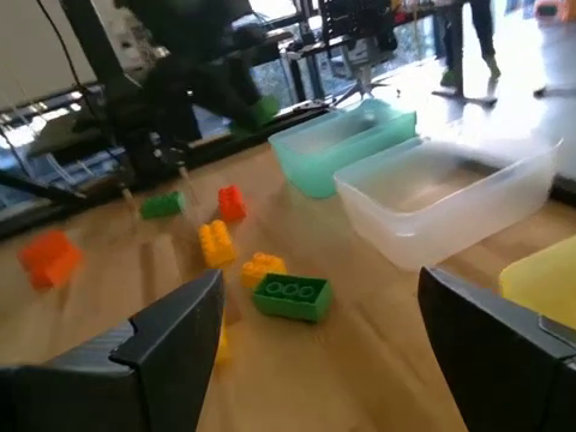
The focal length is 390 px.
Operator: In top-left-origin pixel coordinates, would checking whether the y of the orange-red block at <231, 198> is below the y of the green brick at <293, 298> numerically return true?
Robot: Yes.
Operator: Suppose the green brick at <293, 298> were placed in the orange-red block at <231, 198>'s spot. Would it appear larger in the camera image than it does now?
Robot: No.
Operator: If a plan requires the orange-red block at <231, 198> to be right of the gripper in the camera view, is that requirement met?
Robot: No.
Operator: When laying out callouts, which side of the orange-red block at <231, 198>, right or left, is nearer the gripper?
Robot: Right.
